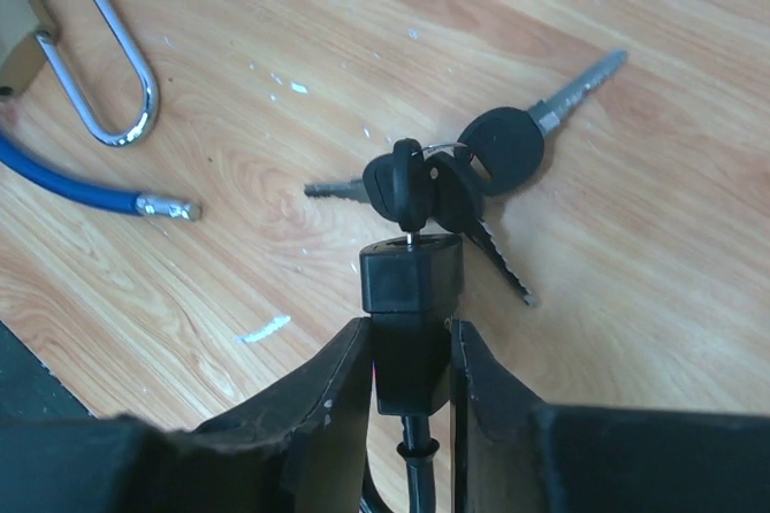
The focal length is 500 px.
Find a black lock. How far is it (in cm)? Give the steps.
Location: (410, 270)
Edges: (412, 244), (412, 414)
Apparent size = 414 − 244 = 170 px
Physical size ≈ 4.8 cm
Distance = focal length × physical size / apparent size = 500 × 4.8 / 170 = 14.1 cm
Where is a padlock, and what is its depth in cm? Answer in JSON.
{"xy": [10, 51], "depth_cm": 24.9}
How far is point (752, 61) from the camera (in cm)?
14.6
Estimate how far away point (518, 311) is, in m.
0.18
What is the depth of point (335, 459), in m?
0.09
